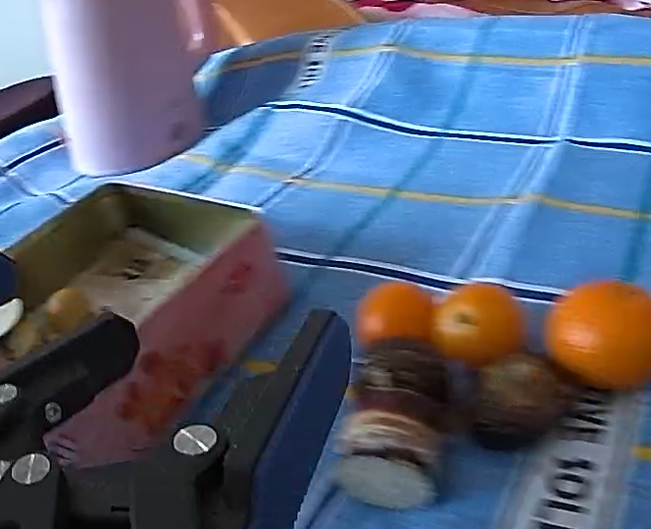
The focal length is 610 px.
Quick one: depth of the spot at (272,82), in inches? 21.4
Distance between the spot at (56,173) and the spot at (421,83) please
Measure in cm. 34.9
